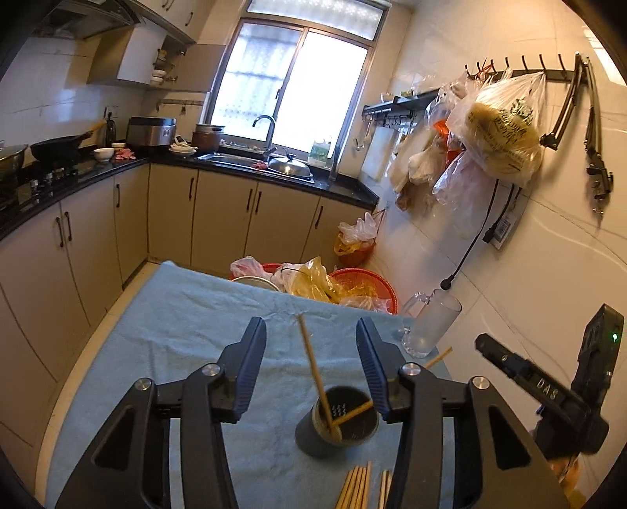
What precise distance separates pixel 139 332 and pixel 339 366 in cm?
36.8

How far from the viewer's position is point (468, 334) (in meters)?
0.554

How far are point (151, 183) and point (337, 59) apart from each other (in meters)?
1.665

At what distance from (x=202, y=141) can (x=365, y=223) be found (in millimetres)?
1233

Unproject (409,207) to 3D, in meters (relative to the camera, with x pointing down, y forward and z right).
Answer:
(-0.240, 1.012, 0.442)

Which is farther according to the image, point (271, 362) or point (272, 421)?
point (271, 362)

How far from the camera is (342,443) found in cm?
20.7

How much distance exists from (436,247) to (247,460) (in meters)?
0.834

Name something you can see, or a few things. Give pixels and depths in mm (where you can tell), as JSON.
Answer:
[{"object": "blue cloth", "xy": [189, 324], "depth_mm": 384}, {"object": "clear glass mug", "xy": [428, 327]}, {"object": "dark grey utensil cup", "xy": [338, 427]}]

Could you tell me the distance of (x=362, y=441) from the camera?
21.0 centimetres

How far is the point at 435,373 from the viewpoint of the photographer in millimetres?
453

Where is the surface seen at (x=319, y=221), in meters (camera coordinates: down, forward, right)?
(-0.235, 1.429, 0.044)

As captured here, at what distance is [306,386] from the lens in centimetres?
35.9

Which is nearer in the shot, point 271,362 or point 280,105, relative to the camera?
point 271,362

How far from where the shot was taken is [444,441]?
298mm

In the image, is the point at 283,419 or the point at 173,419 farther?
the point at 283,419

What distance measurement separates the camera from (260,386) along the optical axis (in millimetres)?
332

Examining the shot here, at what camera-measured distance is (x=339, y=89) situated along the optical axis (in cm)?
156.1
